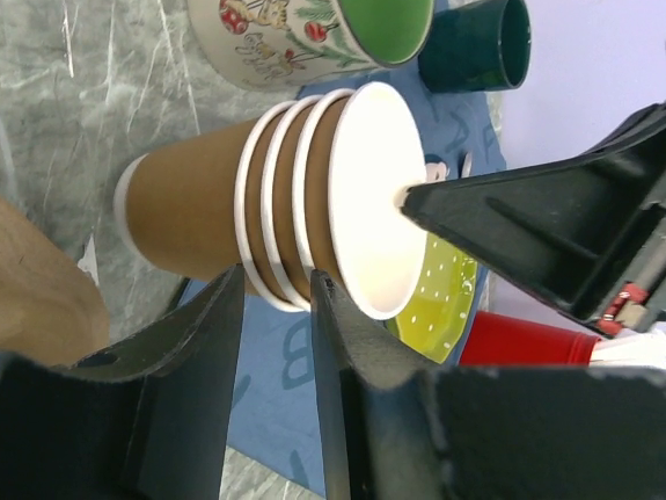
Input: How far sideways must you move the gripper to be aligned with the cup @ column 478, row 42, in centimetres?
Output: 17.3 cm right
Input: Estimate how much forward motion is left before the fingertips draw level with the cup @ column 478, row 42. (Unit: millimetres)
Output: 317 mm
